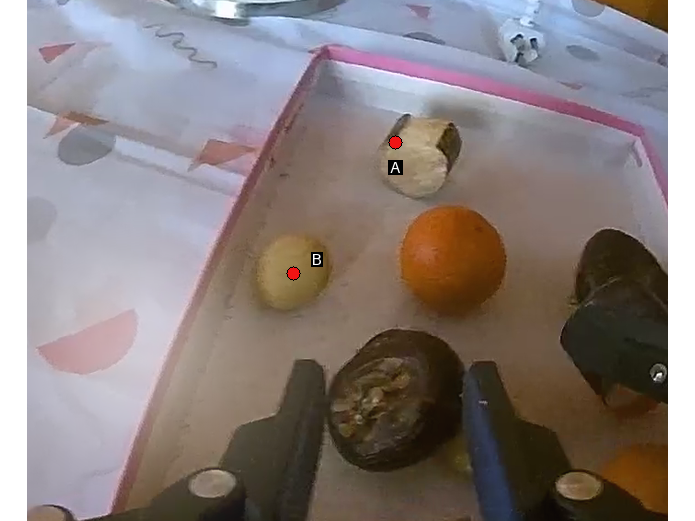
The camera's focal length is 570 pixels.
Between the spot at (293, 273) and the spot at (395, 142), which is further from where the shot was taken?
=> The spot at (395, 142) is the more distant one.
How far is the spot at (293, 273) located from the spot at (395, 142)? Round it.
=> Approximately 8 centimeters.
